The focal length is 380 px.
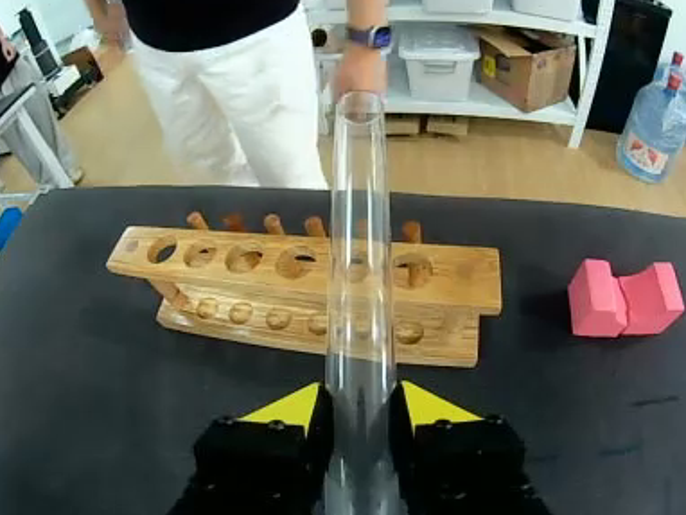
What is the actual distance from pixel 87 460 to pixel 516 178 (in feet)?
4.966

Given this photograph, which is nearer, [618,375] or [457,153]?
[618,375]

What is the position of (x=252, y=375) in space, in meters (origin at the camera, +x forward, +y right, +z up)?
(0.253, -0.064, -0.083)

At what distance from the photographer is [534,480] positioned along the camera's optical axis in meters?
0.182

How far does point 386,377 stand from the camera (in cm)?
10.2

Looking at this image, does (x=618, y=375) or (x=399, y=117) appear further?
(x=399, y=117)

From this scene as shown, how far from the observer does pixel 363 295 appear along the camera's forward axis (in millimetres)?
105

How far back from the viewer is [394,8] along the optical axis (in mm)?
1104

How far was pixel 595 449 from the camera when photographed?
0.182 metres

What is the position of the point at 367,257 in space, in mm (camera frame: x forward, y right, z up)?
(109, 7, 0)

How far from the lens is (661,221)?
0.884ft

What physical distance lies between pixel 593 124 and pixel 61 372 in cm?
198.4

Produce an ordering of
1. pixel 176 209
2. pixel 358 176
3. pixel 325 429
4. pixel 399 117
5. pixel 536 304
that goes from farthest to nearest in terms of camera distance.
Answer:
pixel 399 117 → pixel 176 209 → pixel 536 304 → pixel 358 176 → pixel 325 429

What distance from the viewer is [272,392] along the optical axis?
24.4 centimetres

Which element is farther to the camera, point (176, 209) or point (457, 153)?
point (457, 153)

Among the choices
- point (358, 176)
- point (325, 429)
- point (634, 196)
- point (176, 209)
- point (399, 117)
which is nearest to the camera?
point (325, 429)

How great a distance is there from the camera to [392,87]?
148.4cm

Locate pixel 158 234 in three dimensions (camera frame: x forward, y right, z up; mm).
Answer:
(229, -121, 15)

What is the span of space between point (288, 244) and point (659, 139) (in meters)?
1.583

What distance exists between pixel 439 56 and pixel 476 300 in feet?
4.427

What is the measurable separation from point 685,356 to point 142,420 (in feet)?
1.377

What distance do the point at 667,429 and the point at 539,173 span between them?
4.563 feet

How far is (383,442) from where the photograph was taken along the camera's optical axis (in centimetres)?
10.0
